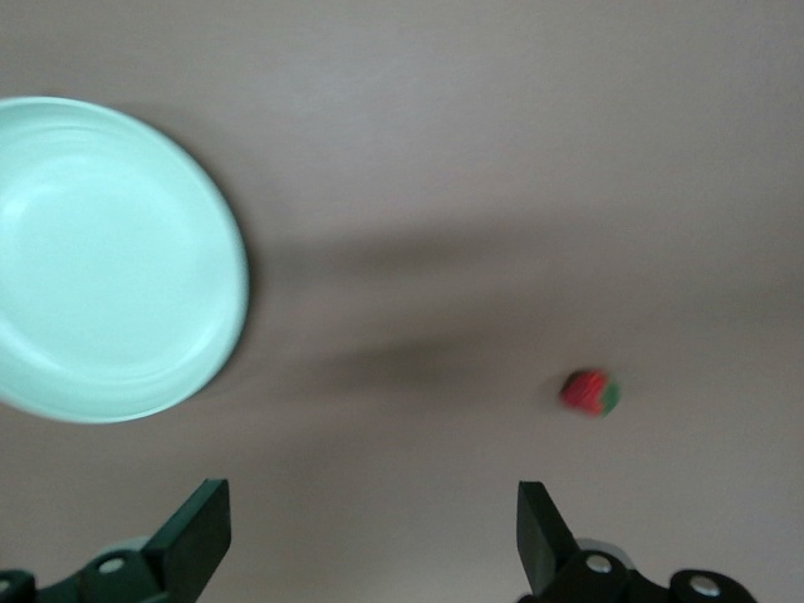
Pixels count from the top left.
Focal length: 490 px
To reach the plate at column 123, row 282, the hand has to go left.
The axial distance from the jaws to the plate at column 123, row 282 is 15.6cm.
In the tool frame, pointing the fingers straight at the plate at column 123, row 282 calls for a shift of 17.4cm to the left and 6.5cm up.
